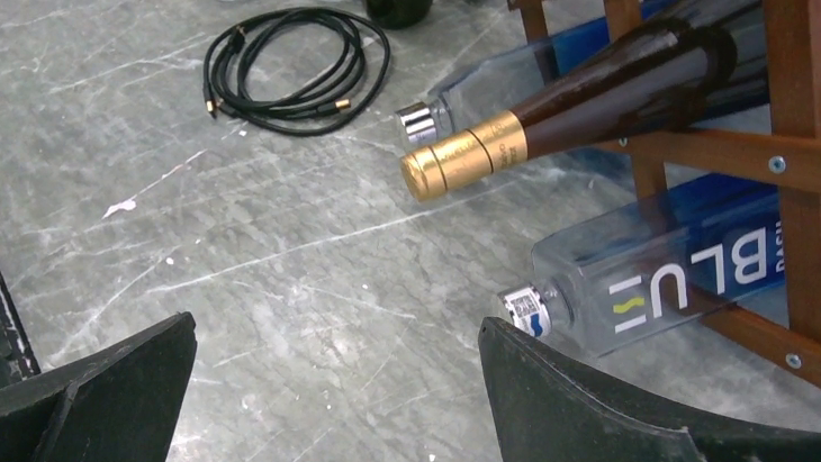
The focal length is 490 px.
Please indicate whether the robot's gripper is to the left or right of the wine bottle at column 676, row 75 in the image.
Left
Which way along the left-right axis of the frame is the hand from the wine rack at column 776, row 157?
Left
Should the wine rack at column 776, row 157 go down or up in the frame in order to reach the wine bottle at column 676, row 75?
Up
